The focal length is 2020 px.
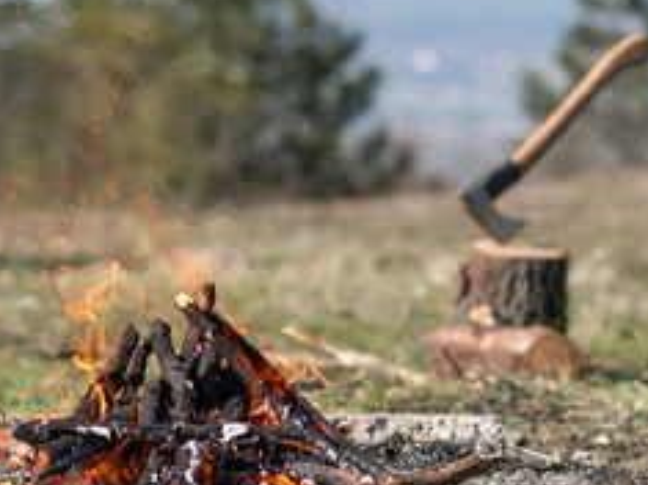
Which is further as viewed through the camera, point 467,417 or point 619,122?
point 619,122

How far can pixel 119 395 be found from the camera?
6020 mm

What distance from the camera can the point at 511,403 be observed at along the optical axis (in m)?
8.47

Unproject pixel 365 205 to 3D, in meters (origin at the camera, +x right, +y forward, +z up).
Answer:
(0.44, 21.49, 0.40)

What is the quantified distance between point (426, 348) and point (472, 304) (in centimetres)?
56

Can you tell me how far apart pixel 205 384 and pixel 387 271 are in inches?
338

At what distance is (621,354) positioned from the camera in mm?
10459

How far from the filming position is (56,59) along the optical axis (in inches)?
802

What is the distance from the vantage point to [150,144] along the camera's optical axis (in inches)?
934

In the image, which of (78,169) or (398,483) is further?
(78,169)

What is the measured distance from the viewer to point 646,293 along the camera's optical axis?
518 inches

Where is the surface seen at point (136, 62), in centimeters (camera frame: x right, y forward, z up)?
(-239, 2567, 230)

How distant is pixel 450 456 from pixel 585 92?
4014mm

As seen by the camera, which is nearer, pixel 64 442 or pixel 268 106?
pixel 64 442

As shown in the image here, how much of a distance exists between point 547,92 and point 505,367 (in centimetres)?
3340

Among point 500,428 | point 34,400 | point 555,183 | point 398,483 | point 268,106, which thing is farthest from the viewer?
point 268,106

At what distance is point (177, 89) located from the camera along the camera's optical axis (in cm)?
2788

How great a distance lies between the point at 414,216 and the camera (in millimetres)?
19411

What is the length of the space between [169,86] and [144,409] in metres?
22.3

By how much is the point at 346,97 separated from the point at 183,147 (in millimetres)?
6017

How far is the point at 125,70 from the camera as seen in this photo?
2324 cm

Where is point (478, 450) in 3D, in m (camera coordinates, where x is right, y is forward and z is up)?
(0.52, 6.81, -0.70)

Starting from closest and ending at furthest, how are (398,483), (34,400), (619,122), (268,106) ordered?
(398,483) < (34,400) < (268,106) < (619,122)
